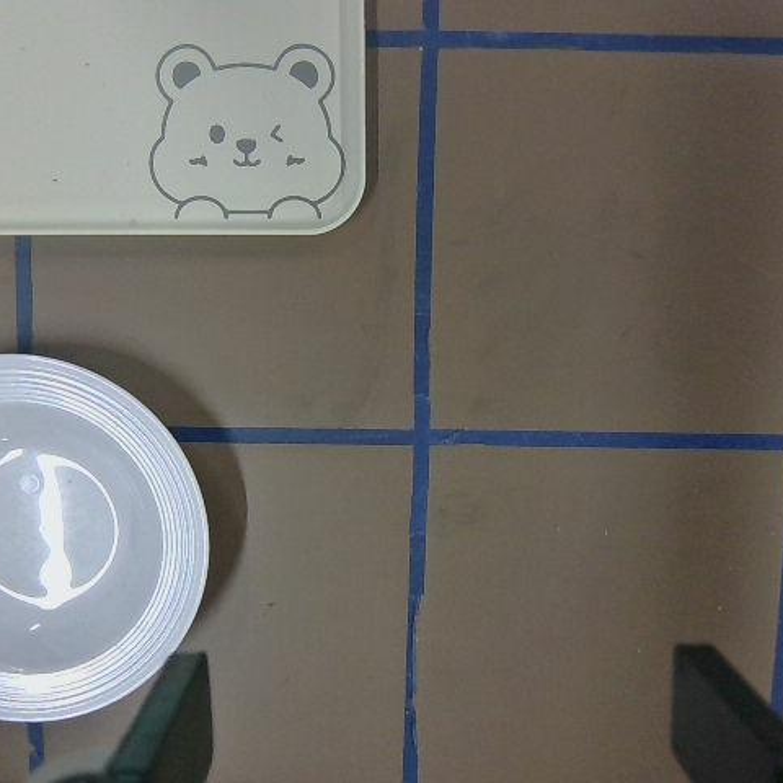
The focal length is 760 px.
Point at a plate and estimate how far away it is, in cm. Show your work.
Pixel: (35, 542)
Endpoints: (31, 356), (31, 720)
Size in pixels = 720 − 356 = 364 px
Actual size ≈ 22.6 cm
Depth = focal length × actual size / size in pixels = 760 × 22.6 / 364 = 47.2 cm
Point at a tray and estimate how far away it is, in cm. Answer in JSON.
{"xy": [15, 115], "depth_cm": 45.0}
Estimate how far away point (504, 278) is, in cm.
46.5
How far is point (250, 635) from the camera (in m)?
0.49
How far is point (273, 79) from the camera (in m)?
0.45
